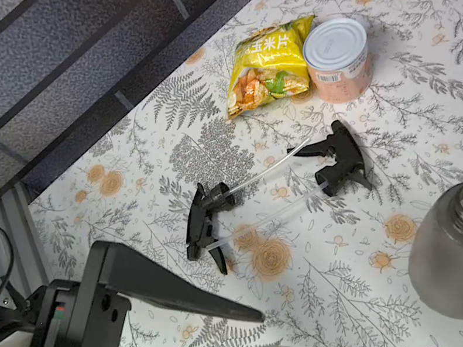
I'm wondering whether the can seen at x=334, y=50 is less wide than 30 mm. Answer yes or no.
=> No.
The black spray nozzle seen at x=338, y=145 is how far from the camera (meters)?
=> It's roughly 0.455 m from the lens.
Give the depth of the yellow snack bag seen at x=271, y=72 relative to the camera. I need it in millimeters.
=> Estimated at 505 mm.
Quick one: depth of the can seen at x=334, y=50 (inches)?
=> 18.1 in or so.
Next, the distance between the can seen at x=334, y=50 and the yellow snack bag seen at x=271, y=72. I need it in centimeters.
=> They're about 8.4 cm apart.
